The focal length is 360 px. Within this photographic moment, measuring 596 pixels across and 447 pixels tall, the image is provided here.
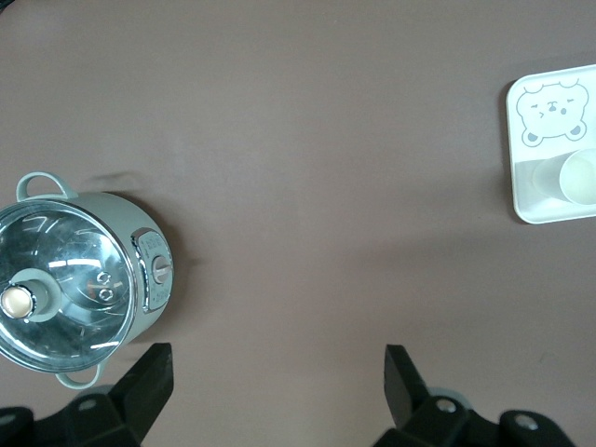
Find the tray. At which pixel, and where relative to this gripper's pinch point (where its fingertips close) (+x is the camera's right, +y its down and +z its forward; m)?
(520,182), offset (0.347, -0.132, 0.386)

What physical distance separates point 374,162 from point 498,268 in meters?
0.261

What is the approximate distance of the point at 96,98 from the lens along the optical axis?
580mm

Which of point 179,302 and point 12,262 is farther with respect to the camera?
point 179,302

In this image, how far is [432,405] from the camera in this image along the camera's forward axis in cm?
10.7

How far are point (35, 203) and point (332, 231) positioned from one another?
417 millimetres

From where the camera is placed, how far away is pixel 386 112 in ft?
1.817

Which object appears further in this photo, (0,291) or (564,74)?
(564,74)

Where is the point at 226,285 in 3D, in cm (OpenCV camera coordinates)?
(-12.5, 9.7, 60.6)

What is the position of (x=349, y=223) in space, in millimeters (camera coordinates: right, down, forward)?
(78, -7, 579)

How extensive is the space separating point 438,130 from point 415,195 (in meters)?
0.103

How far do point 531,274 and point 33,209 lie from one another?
73.8 centimetres

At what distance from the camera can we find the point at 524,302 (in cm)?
57.7

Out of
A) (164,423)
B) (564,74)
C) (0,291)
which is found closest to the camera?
(0,291)

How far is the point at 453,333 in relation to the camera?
1.939 ft

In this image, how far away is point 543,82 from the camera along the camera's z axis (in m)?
0.530

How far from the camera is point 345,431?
0.626 meters

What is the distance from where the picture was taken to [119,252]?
47.9 cm
